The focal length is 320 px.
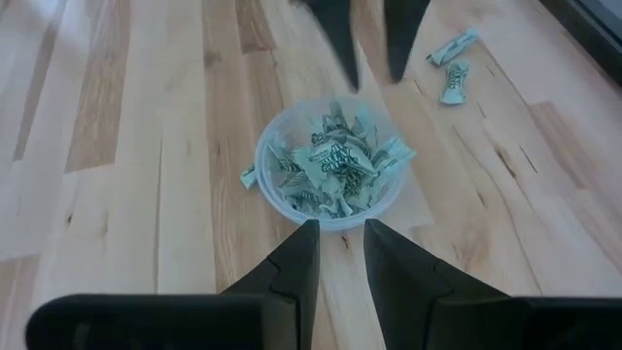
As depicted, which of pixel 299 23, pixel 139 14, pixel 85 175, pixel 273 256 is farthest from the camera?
pixel 139 14

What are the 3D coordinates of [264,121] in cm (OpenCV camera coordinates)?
(-4.6, -5.4, 30.6)

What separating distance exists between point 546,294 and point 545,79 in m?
0.215

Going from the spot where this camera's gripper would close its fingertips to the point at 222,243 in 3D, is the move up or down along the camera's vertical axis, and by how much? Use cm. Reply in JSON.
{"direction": "down", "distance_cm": 3.4}

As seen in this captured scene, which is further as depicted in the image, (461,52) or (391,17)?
(461,52)

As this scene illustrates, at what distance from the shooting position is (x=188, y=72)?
0.343 meters

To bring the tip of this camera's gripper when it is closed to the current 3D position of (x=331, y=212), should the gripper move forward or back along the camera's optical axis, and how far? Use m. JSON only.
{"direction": "forward", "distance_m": 0.098}

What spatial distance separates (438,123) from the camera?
295 millimetres

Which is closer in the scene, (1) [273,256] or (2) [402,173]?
(1) [273,256]

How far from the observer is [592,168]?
265mm

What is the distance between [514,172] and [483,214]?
0.169 feet

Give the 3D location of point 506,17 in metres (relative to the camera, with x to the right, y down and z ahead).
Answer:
(0.225, -0.183, 0.361)

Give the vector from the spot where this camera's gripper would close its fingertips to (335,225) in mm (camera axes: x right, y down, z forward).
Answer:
(4, 11, 87)

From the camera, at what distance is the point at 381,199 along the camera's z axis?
0.672ft

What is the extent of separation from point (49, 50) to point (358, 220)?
1.391ft

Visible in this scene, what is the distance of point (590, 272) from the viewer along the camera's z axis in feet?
0.741

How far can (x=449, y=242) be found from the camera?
24.1cm

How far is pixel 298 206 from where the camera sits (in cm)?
22.1

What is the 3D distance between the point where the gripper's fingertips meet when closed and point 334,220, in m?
0.088

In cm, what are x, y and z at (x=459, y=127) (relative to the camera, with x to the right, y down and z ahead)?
(13.6, -4.5, 29.1)

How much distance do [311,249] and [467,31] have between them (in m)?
0.349

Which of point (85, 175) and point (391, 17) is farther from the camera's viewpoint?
point (85, 175)

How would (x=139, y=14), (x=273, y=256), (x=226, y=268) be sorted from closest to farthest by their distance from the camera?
1. (x=273, y=256)
2. (x=226, y=268)
3. (x=139, y=14)

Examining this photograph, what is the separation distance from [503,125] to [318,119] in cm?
17.9

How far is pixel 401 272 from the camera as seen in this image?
72mm

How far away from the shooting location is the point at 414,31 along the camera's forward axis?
217mm

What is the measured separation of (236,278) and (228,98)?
180 mm
